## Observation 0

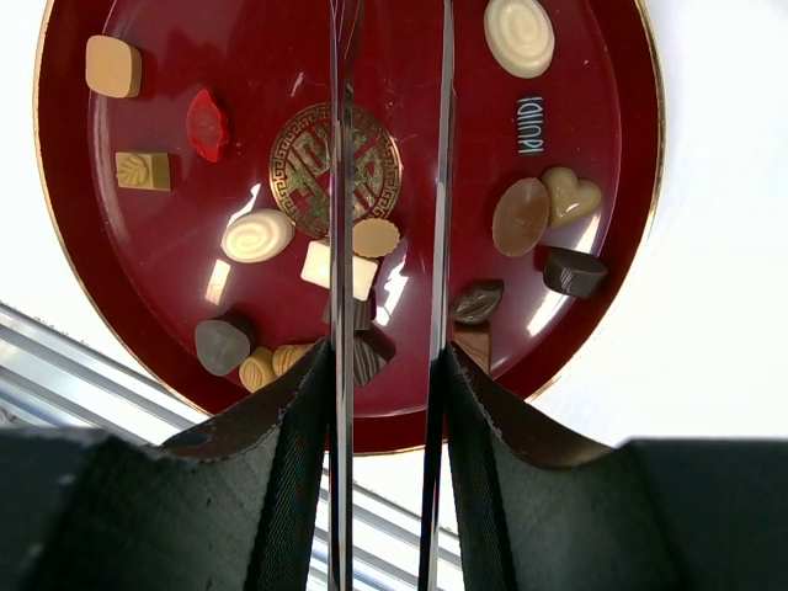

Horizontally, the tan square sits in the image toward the left.
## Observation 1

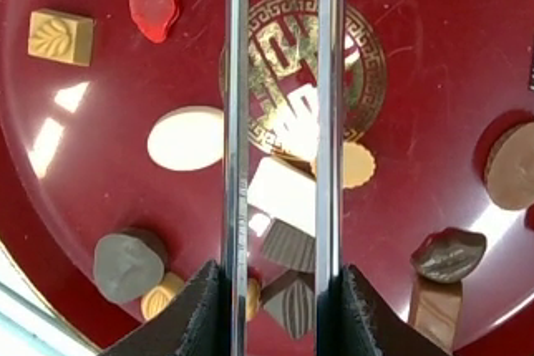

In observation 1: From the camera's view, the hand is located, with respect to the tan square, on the right.
